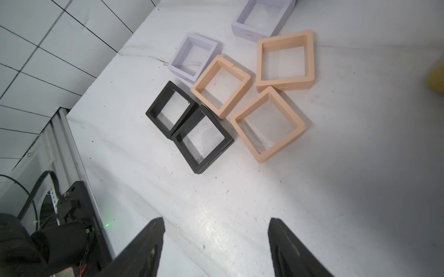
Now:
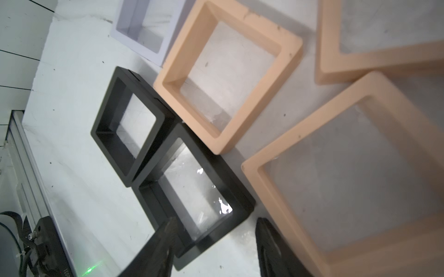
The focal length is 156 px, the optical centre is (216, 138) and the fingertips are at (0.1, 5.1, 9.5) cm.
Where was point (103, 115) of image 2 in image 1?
[155, 104]
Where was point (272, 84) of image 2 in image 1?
[240, 89]
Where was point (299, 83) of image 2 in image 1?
[251, 92]
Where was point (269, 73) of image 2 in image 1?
[239, 85]
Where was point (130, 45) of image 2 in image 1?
[178, 72]
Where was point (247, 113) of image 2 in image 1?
[231, 99]
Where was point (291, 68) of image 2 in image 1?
[248, 86]
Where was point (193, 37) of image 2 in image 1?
[210, 72]
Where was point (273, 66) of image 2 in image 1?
[240, 84]
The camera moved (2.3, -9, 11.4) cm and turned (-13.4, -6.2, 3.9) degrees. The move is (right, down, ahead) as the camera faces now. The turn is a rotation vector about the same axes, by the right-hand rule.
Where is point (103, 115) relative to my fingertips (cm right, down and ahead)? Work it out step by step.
In image 1: (155, 104)
Lens distortion: small
Without the rotation = (155, 104) rotated by (13.4, 6.2, -3.9) degrees = (166, 69)
Disparity in x = 166 − 103 = 63 px
Pixels from centre = 166 − 216 = -50 px
Depth = (focal length × move right − pixels from centre × move ahead) ÷ disparity = (156 × 2.3 − (-50) × 11.4) ÷ 63 = (358.8 − (-570)) ÷ 63 = 928.8 ÷ 63 = 14.7 cm
Right of the camera ≈ -10.7 cm
Down from the camera ≈ -2.0 cm
Offset = (right, down, depth) − fingertips = (-10.7, -2.0, 14.7) − (0.1, 5.1, 9.5) = (-10.8, -7.1, 5.2) cm
Between the fingers? no
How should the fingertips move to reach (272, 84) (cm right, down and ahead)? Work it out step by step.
In image 1: (240, 89)
Lens distortion: small, but non-square pixels can throw off triangulation
Estimated depth ≈ 7.8 cm
Right of the camera = (x − centre x) × depth ÷ focal length = (272 − 216) × 7.8 ÷ 156 = 2.8 cm
Down from the camera = (y − centre y) × depth ÷ focal length = (84 − 138) × 7.8 ÷ 156 = -2.7 cm
Offset = (right, down, depth) − fingertips = (2.8, -2.7, 7.8) − (0.1, 5.1, 9.5) = (2.7, -7.8, -1.7) cm
Between the fingers? no
